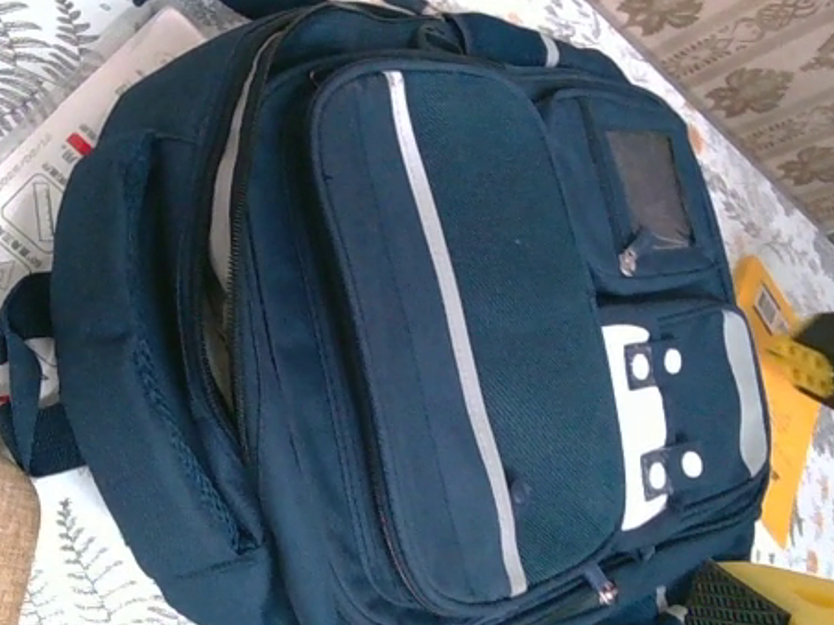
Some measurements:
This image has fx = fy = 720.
By how much, and which way, is the backpack at x=412, y=408 off to the side of the gripper? 3.2 cm to the right
How far past the fingertips, in the pointing direction, is the backpack at x=412, y=408? 17.2 cm
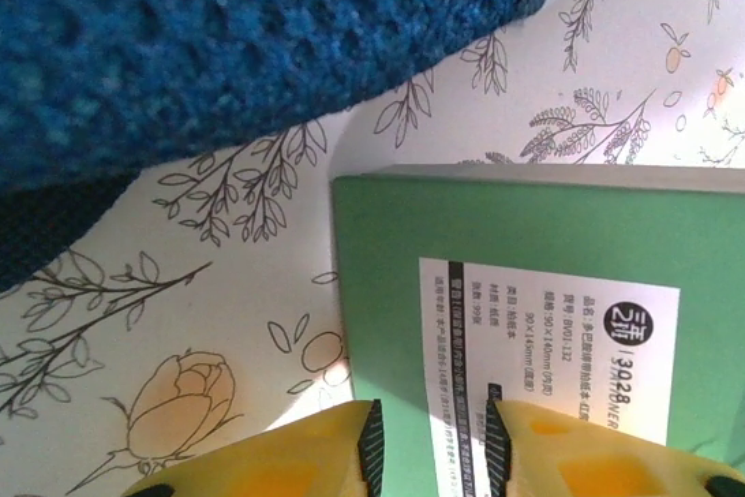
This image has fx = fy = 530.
By how much, and which way, is the green book at x=669, y=306 off to the side of the gripper? 3.2 cm to the right
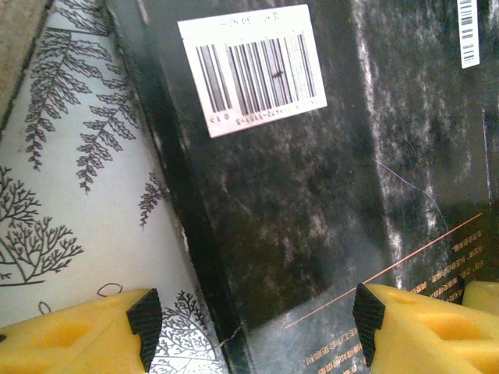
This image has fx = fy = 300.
By how much, and which way, is the book at x=324, y=134 off to the side of the gripper? 2.2 cm to the right
